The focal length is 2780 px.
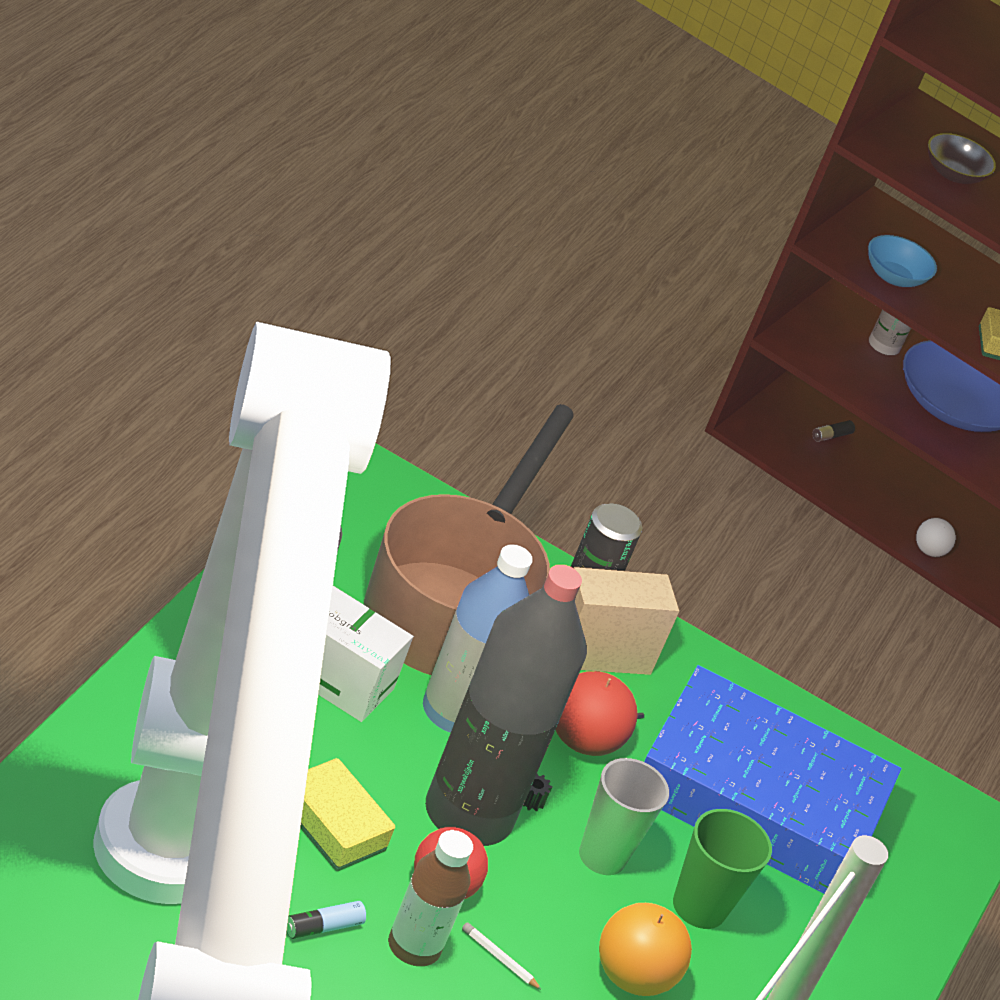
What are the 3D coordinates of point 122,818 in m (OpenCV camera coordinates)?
(-0.333, 0.281, 2.452)

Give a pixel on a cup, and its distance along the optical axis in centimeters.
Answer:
(719, 866), 252.8 centimeters

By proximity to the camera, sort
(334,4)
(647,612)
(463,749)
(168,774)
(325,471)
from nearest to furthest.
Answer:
(325,471)
(168,774)
(463,749)
(647,612)
(334,4)

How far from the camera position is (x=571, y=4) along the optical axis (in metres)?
5.03

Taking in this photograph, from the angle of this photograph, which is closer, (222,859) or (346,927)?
(222,859)

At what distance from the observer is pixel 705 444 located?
4.17 metres

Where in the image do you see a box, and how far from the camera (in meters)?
[770,775], 2.693 meters

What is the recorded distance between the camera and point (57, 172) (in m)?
4.22

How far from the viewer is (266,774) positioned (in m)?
1.86

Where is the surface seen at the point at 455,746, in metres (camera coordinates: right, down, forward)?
(-0.041, 0.225, 2.545)

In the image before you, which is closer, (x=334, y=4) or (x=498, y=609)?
(x=498, y=609)

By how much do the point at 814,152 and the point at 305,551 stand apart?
306.9 cm

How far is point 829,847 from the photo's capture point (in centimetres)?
264.3

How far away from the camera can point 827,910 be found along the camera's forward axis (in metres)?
2.17

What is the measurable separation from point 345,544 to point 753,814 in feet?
1.69

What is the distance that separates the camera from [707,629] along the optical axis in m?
3.86

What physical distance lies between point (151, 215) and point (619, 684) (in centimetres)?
174.6

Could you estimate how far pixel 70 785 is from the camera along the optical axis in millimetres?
2510

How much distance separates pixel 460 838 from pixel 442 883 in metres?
0.04
